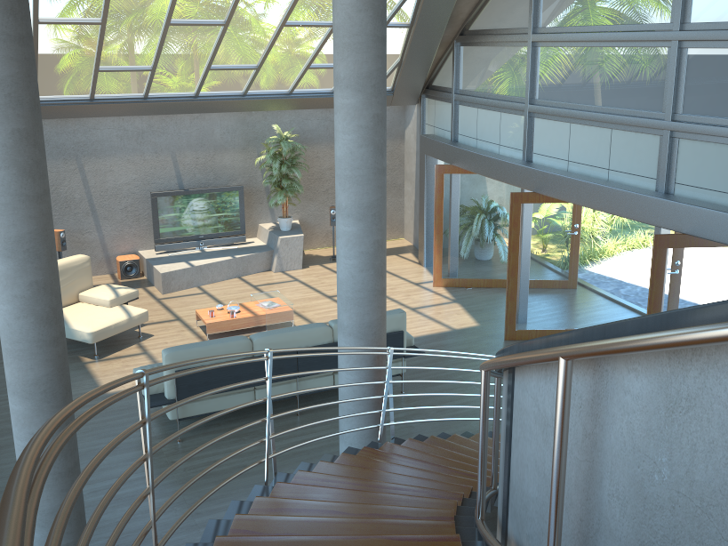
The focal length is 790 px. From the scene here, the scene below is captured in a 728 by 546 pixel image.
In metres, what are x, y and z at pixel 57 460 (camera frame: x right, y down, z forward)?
(-1.99, 1.22, 5.22)

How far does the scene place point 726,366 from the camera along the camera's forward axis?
5.31 feet

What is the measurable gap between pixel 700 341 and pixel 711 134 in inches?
262

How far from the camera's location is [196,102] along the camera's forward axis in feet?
40.1

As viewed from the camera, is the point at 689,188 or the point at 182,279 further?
the point at 182,279

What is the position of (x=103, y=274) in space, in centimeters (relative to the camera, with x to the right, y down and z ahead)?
(-441, 2, 1348)

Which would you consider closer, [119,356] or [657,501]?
[657,501]

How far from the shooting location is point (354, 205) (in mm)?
5713

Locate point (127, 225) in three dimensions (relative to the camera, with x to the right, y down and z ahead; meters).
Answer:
(-4.00, -0.81, 13.43)

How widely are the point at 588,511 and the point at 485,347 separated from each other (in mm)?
7950

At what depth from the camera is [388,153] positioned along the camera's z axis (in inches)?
598

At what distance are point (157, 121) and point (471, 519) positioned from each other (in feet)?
35.9

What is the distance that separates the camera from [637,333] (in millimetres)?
1851

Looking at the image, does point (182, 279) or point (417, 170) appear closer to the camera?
point (182, 279)

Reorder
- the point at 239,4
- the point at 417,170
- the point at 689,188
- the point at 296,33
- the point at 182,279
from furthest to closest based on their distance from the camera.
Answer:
1. the point at 417,170
2. the point at 182,279
3. the point at 296,33
4. the point at 239,4
5. the point at 689,188

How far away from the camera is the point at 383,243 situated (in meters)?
5.88

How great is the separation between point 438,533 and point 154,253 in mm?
10882

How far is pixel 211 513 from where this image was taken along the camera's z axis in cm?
664

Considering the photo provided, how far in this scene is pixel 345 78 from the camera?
216 inches

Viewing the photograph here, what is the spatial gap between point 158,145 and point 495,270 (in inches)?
236

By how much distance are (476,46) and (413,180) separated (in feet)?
12.7

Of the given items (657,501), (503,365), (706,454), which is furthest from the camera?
(503,365)

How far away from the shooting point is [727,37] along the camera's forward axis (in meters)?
7.15
